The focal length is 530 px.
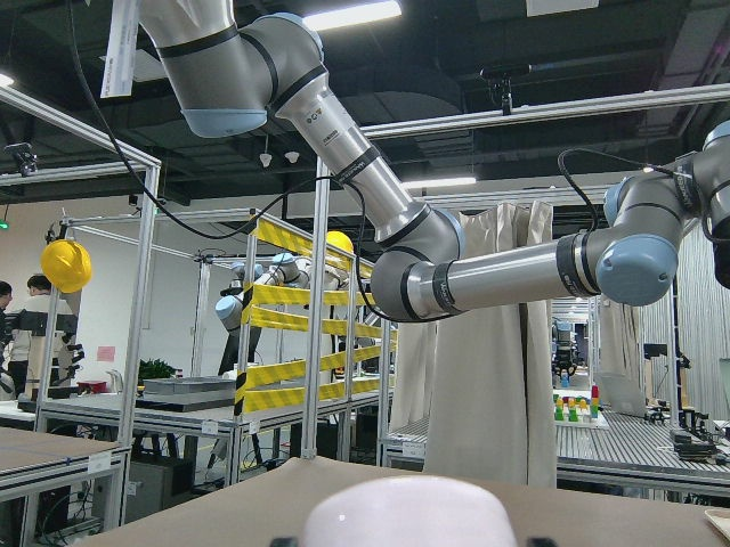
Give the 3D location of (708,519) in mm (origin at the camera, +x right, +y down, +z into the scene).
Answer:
(656, 475, 1004)

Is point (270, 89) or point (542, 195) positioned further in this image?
point (542, 195)

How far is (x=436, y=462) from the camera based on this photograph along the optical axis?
70.77 inches

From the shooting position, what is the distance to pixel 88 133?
5.015 ft

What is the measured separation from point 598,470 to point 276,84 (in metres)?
1.543

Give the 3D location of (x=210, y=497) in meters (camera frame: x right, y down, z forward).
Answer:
(-0.303, 0.440, 1.026)

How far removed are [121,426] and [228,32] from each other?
133.9cm

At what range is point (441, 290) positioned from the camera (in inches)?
28.26

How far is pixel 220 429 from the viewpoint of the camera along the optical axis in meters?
2.255

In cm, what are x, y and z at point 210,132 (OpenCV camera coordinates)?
(-21.8, -19.5, 73.8)

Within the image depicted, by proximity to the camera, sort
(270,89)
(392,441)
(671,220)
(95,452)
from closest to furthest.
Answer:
(671,220) < (270,89) < (95,452) < (392,441)

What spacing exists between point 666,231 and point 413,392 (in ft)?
6.059

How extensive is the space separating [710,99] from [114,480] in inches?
73.75

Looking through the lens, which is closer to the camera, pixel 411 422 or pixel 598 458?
pixel 598 458

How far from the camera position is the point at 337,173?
84.1cm

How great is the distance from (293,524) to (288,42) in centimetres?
77.2

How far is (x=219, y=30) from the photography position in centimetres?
69.3

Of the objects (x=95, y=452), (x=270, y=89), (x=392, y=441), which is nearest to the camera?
(x=270, y=89)

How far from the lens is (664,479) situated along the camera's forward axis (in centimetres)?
158.4

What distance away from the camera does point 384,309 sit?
814 mm

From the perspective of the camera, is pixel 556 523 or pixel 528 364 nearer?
pixel 556 523

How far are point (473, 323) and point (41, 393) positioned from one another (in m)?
2.166

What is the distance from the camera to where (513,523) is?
0.946 meters
